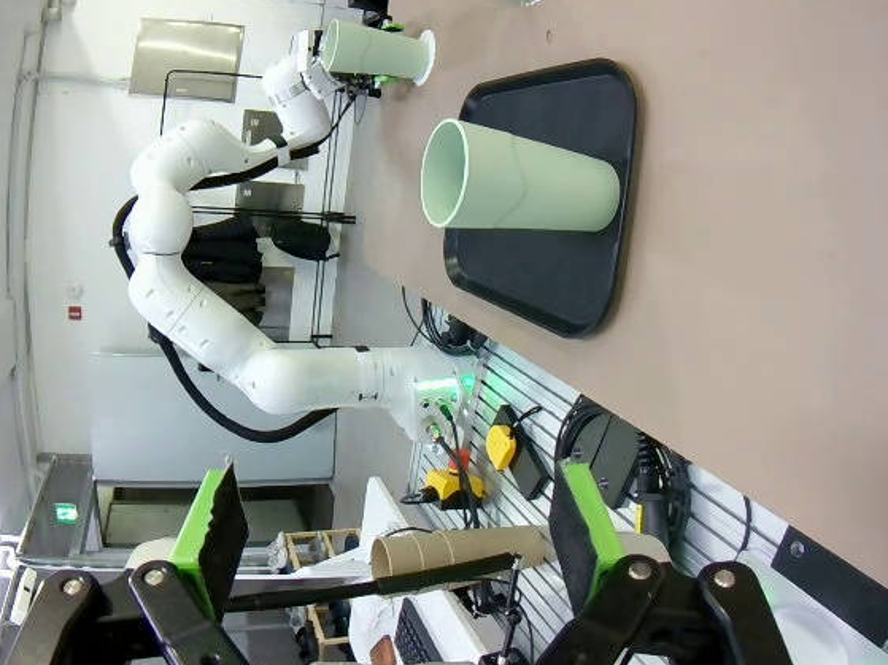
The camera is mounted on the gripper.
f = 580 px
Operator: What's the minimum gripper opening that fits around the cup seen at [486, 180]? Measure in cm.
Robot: 7.2 centimeters
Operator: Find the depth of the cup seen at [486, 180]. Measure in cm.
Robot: Approximately 41.5 centimeters.
